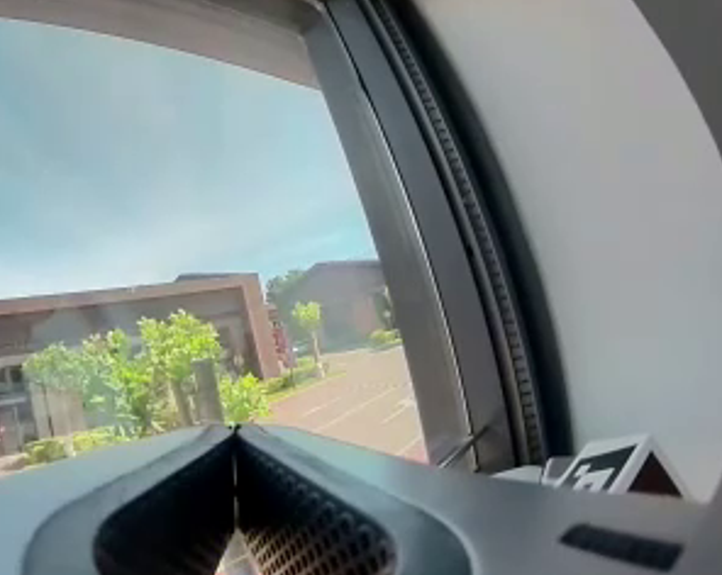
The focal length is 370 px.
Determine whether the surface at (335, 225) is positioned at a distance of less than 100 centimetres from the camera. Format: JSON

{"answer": true}

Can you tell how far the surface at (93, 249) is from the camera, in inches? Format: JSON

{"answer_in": 11.0}

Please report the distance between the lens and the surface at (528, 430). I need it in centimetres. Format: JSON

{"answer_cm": 45.6}

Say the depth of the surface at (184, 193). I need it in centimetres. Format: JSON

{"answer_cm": 35.9}

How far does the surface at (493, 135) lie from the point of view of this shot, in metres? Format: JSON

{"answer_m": 0.488}

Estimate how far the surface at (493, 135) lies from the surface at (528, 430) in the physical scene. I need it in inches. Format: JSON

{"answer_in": 14.6}

